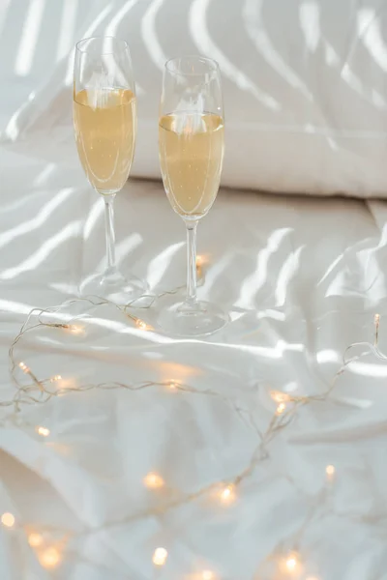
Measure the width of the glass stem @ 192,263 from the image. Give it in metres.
0.006 metres
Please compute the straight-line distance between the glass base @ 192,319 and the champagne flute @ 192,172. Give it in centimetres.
12.8 centimetres
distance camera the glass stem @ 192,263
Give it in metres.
1.040 metres
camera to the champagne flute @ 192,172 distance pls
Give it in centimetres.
97.8 centimetres
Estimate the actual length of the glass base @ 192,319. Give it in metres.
0.058 metres
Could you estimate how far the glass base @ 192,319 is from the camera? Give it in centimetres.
103.1 centimetres
